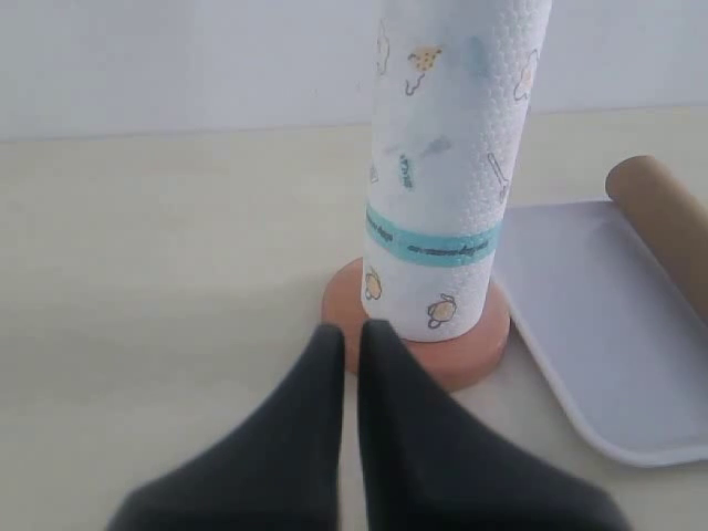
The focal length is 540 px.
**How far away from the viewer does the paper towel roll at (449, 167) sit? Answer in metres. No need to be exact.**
roughly 0.26 metres

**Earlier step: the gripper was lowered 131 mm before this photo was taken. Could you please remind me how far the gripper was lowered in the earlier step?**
The gripper was lowered 131 mm.

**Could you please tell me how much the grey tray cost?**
I'm sorry, but the tray's price can't be told from this photo.

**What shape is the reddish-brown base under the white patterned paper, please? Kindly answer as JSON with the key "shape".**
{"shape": "round"}

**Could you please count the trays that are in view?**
Just one tray.

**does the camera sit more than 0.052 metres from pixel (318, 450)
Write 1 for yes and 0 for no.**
1

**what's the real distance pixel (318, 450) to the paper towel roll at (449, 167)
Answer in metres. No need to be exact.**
roughly 0.21 metres

